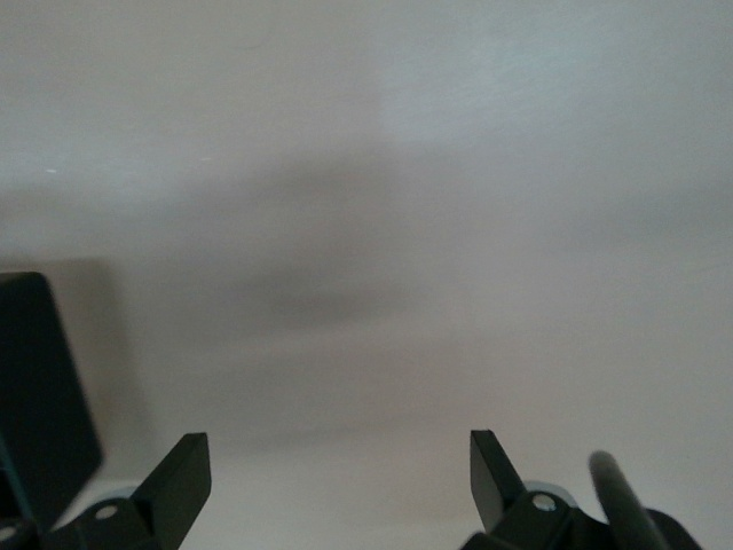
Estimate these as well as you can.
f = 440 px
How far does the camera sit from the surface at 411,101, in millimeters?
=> That's 344 mm.
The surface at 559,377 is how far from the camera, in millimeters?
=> The camera is 408 mm from the surface at 559,377.
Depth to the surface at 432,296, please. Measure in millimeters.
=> 393 mm from the camera.
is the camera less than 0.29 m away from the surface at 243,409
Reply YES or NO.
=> NO.
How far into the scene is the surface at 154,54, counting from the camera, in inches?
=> Depth: 14 in.
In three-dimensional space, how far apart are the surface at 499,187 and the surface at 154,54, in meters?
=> Approximately 0.30 m.
